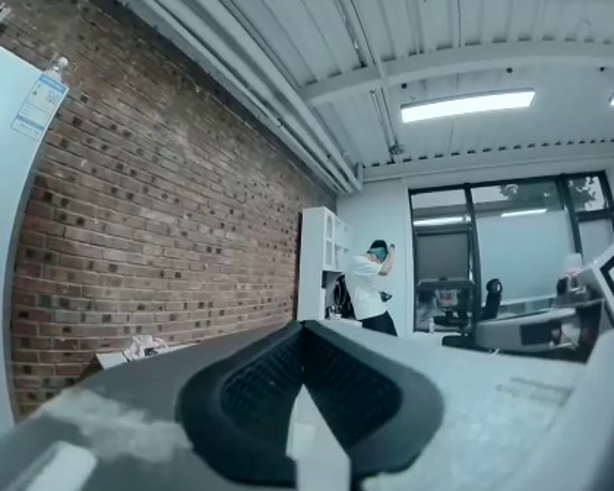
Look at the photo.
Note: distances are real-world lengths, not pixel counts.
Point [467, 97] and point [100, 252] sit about 98 inches from each other.
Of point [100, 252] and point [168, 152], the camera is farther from point [168, 152].
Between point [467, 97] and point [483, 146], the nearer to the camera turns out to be point [467, 97].
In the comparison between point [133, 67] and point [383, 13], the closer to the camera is point [133, 67].
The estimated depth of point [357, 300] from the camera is 86 inches.
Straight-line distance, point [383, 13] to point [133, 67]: 64 inches.
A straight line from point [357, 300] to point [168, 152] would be 79 inches long.
